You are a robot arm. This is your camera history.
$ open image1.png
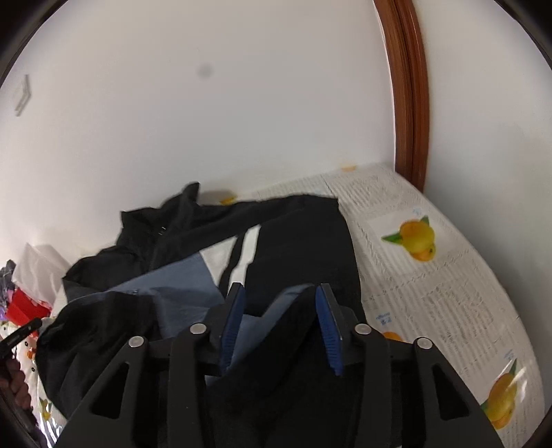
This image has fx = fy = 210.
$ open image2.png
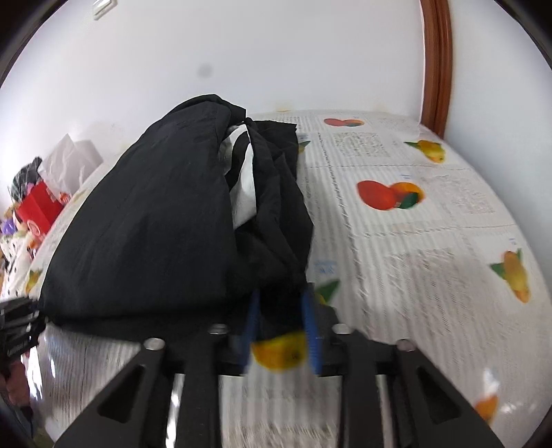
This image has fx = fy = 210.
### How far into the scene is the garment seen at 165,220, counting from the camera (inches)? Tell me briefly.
It's roughly 4.0 in from the lens.

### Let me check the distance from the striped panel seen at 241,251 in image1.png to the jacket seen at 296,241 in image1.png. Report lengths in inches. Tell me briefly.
It comes to 2.8 in.

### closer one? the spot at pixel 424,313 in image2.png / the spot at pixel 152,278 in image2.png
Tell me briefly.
It's the spot at pixel 152,278 in image2.png.

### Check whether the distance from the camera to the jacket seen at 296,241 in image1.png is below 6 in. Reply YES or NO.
NO

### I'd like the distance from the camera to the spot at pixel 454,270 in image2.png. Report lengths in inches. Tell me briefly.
5.4 in from the camera.

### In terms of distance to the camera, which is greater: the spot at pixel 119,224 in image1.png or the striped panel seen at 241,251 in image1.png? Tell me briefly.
Probably the spot at pixel 119,224 in image1.png.

